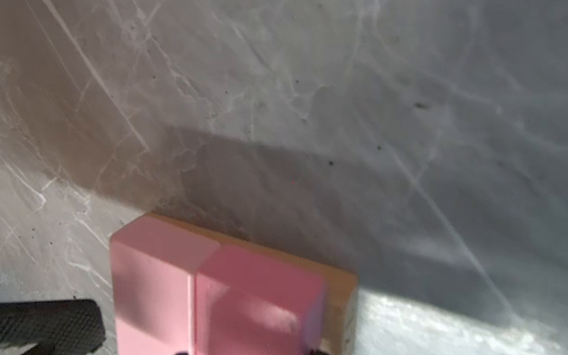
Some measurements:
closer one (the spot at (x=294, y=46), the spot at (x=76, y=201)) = spot at (x=294, y=46)
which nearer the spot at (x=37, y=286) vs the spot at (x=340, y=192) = spot at (x=340, y=192)
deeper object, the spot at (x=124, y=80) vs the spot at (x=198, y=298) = spot at (x=124, y=80)
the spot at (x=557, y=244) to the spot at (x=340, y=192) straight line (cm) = 4.7
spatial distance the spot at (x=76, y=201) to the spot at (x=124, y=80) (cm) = 5.9
